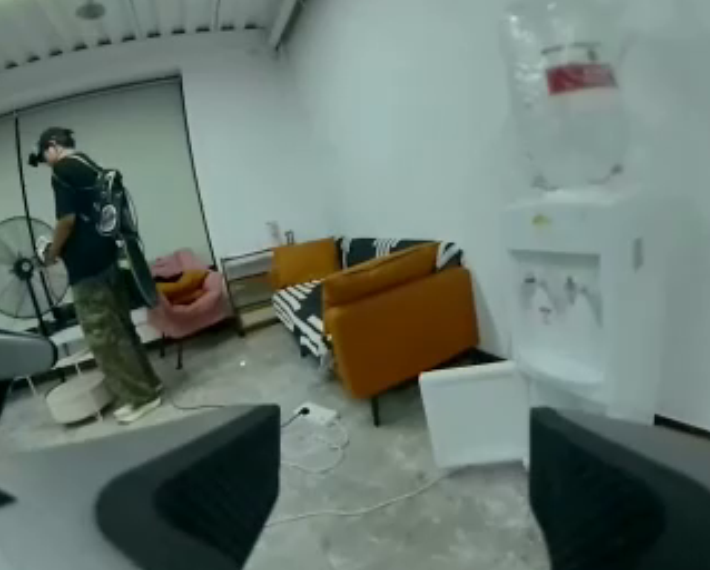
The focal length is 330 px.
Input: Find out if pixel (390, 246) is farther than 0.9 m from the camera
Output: yep
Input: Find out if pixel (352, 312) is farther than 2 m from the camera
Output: nope
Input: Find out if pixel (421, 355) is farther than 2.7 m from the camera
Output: nope
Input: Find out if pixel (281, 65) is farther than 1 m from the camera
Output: yep
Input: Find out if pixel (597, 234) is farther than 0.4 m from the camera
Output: yep
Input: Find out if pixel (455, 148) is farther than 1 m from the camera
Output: yep
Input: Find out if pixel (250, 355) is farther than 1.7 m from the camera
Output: yep
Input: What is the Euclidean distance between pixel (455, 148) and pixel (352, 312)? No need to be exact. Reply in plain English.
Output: Straight line: 0.8 m.
